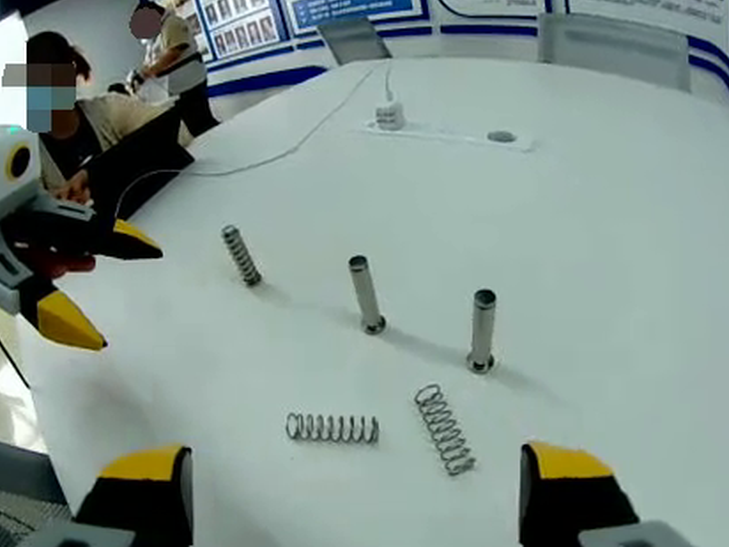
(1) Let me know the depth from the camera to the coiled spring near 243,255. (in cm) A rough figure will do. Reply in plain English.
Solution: From where the picture was taken, the coiled spring near 243,255 is about 30 cm away.
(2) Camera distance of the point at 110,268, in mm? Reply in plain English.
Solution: In this image, the depth of the point at 110,268 is roughly 407 mm.
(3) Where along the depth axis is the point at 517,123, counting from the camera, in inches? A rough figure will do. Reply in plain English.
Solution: In this image, the depth of the point at 517,123 is roughly 19 in.
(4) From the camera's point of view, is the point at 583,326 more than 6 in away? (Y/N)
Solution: Y.
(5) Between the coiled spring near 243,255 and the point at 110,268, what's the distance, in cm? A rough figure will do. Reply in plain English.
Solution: The distance of the coiled spring near 243,255 from the point at 110,268 is about 26 cm.
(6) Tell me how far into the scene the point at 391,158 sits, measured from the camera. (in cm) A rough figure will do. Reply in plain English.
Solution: The point at 391,158 has a depth from the camera of 45 cm.
